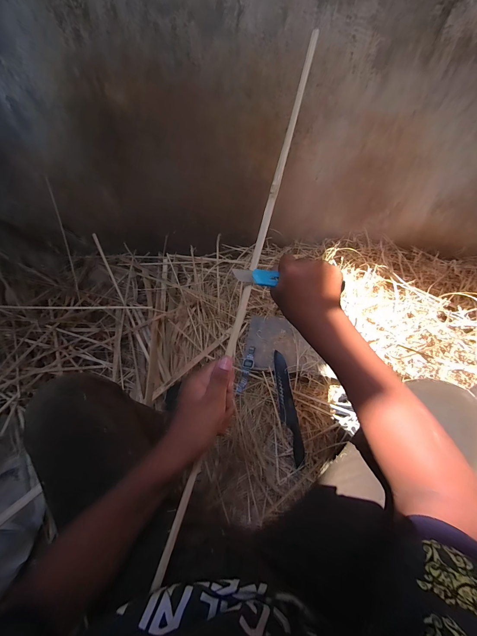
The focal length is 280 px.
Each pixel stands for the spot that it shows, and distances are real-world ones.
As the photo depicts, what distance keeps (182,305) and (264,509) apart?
0.69 metres

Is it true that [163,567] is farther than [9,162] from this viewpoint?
No

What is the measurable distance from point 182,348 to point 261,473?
0.46m

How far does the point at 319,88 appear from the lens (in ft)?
2.39

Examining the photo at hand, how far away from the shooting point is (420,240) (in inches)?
38.23

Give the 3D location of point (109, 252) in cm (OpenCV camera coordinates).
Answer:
(-59.1, -29.9, 130.3)

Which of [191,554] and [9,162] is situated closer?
[191,554]

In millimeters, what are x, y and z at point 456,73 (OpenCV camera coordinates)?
(490, -551, 638)

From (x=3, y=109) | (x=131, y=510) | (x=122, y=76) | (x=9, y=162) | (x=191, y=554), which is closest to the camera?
(x=131, y=510)

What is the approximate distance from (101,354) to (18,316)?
0.31 metres

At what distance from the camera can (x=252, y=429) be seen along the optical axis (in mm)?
761

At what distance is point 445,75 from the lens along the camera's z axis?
645mm

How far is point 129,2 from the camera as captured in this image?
2.120ft

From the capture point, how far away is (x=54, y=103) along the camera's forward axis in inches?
33.33

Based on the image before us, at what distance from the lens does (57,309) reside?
1050 millimetres

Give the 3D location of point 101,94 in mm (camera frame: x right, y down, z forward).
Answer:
(-394, -642, 815)

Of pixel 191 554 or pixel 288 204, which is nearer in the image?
pixel 191 554

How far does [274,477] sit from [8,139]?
1.41m

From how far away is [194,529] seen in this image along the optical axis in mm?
434

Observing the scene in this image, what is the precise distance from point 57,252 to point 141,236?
0.41m

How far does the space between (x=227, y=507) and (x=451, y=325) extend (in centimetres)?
77.3

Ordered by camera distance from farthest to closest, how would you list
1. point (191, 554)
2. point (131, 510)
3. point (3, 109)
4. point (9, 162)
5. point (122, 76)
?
point (9, 162) > point (3, 109) > point (122, 76) > point (191, 554) > point (131, 510)

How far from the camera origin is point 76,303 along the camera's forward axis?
3.604 ft
